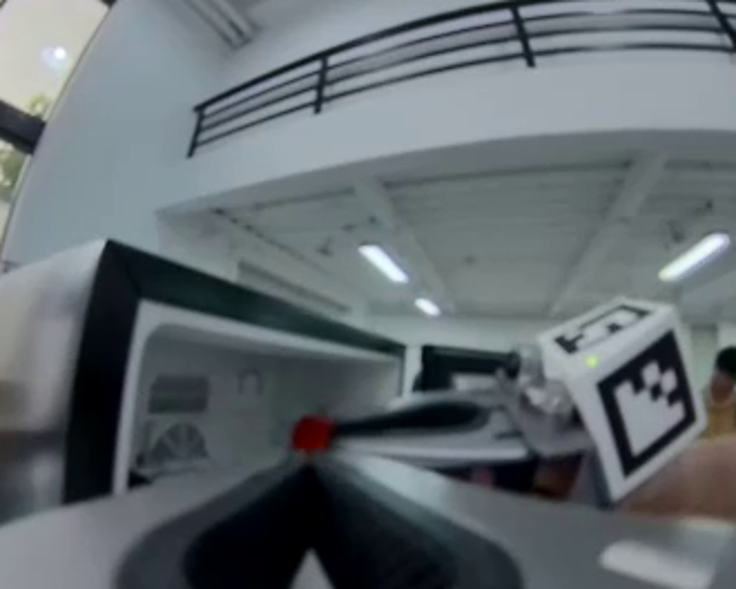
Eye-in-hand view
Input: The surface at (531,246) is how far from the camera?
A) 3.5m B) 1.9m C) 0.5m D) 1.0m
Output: A)
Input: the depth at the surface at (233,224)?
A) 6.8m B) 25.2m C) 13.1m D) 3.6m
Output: D)
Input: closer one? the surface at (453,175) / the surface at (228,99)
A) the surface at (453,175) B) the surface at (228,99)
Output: A)
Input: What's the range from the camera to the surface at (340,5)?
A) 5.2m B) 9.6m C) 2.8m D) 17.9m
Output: C)
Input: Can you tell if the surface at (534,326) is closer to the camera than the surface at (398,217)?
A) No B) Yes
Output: A)
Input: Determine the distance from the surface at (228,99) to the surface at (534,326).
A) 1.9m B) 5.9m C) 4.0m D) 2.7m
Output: B)
